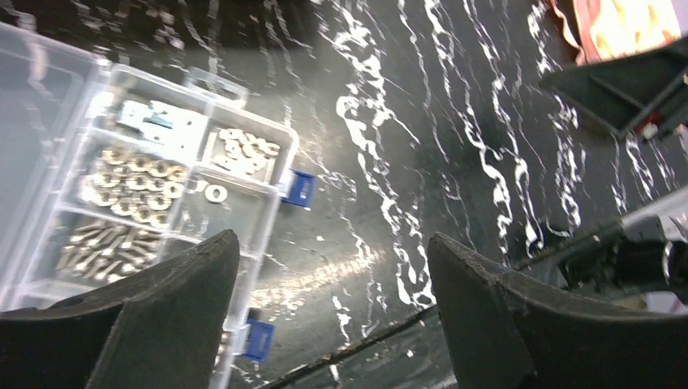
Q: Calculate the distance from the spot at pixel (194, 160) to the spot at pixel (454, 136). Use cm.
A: They're about 25.8cm apart.
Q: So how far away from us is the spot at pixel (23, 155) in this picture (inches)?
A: 9.3in, roughly.
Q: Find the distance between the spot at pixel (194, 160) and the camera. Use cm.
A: The camera is 26.9cm from the spot at pixel (194, 160).
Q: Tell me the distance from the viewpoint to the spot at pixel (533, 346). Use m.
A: It's 0.070m away.
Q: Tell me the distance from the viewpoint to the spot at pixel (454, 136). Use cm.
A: About 37.1cm from the camera.
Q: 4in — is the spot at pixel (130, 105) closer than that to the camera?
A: no
